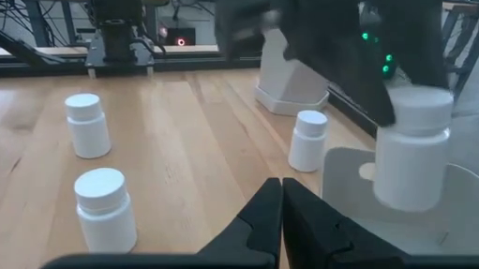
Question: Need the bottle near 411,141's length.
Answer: About 7.8 centimetres, I think.

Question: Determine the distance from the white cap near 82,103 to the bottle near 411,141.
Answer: It's about 33.2 centimetres.

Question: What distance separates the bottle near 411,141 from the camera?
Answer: The bottle near 411,141 sits about 17.3 centimetres away.

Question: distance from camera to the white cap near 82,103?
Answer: Its depth is about 34.1 centimetres.

